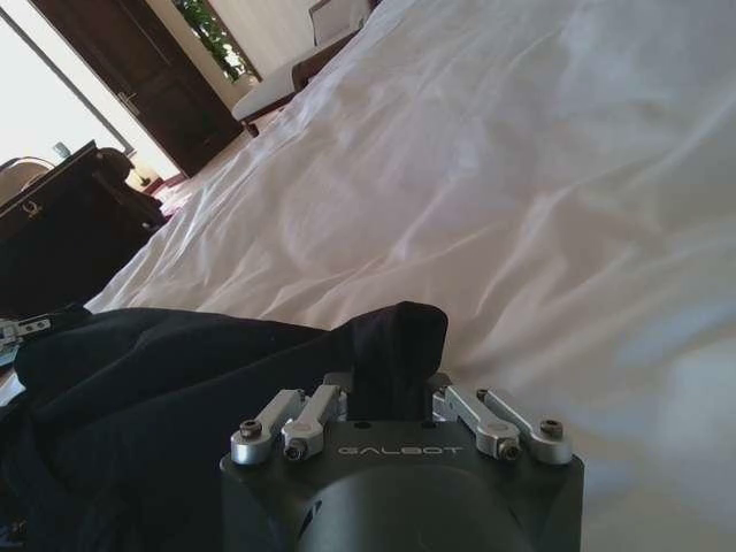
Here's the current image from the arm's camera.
point (533, 83) observed depth (meters): 0.372
point (44, 278) observed depth (meters): 2.862
point (519, 260) observed depth (meters): 0.245
point (55, 248) observed depth (meters): 2.915
point (591, 498) observed depth (meters): 0.146
point (683, 353) observed depth (meters): 0.154
